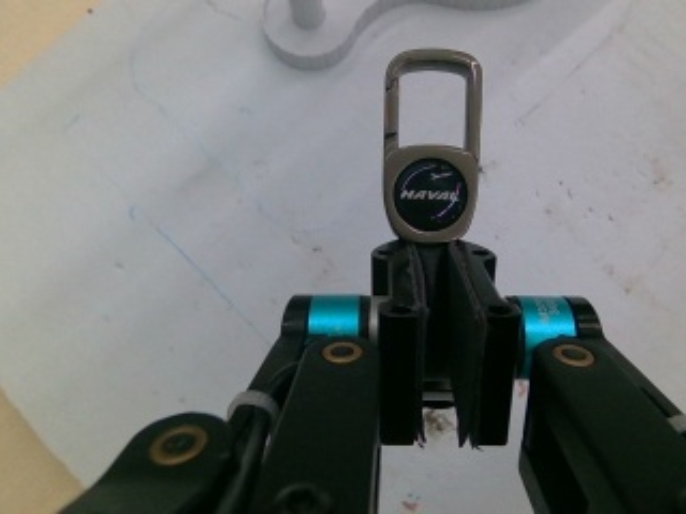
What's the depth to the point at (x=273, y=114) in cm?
About 29.8cm.
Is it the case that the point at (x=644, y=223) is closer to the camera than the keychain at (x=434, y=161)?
No.
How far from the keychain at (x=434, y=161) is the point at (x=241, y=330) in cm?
About 20.5cm.
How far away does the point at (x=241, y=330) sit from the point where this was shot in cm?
About 28.8cm.
